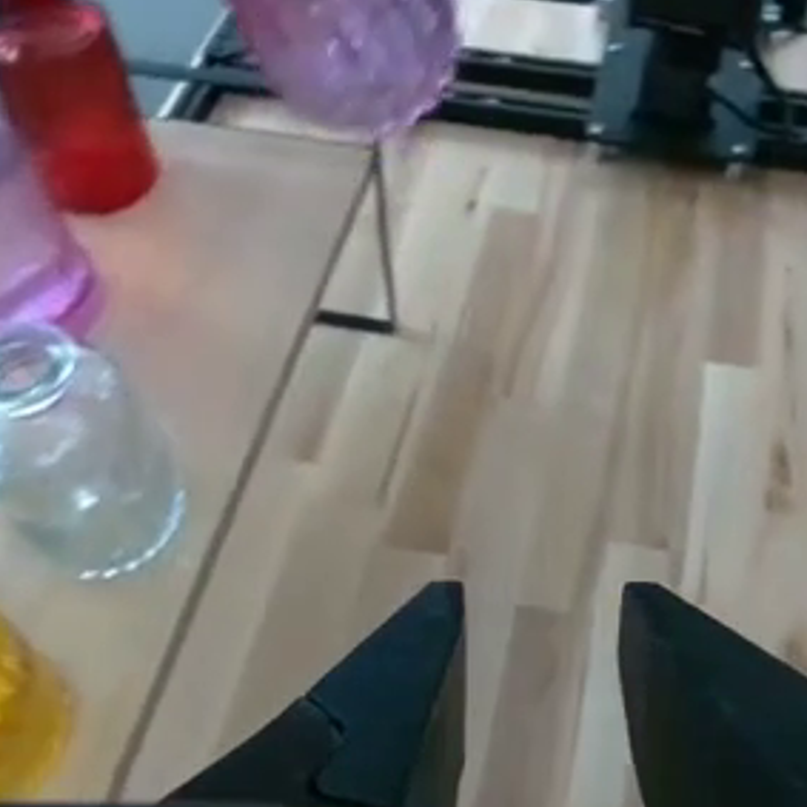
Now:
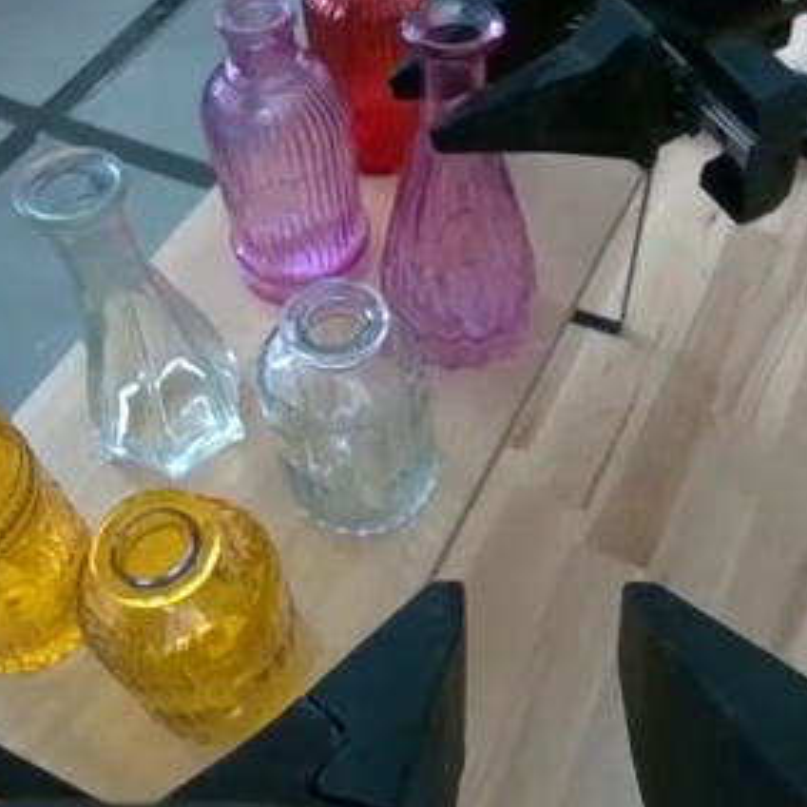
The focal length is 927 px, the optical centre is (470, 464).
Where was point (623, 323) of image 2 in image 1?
[394, 321]
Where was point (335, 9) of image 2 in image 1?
[8, 54]
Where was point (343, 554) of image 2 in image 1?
[97, 598]
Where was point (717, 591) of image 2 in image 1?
[517, 564]
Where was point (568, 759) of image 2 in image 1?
hidden
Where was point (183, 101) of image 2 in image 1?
out of view
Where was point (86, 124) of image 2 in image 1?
out of view
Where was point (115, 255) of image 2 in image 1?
out of view
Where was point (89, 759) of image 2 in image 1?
out of view
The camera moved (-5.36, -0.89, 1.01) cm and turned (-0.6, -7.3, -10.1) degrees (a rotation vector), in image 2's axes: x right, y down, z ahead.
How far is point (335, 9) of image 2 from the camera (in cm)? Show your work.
In image 1: (8, 54)
Lens distortion: small
Without the rotation = (8, 54) rotated by (0.6, 7.3, 10.1) degrees = (220, 1)
Shift in x = 220 − 335 = -115 px
Pixels from centre = 220 − 470 = -250 px
Depth = (focal length × move right − pixels from centre × move ahead) ÷ shift = (927 × (-5.36) − (-250) × 1.01) ÷ (-115) = (-4968.72 − (-252.5)) ÷ (-115) = -4716.22 ÷ (-115) = 41.0 cm
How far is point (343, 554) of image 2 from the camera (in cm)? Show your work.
In image 1: (97, 598)
Lens distortion: small
Without the rotation = (97, 598) rotated by (0.6, 7.3, 10.1) degrees = (212, 528)
Shift in x = 212 − 343 = -131 px
Pixels from centre = 212 − 470 = -258 px
Depth = (focal length × move right − pixels from centre × move ahead) ÷ shift = (927 × (-5.36) − (-258) × 1.01) ÷ (-131) = (-4968.72 − (-260.58)) ÷ (-131) = -4708.14 ÷ (-131) = 35.9 cm
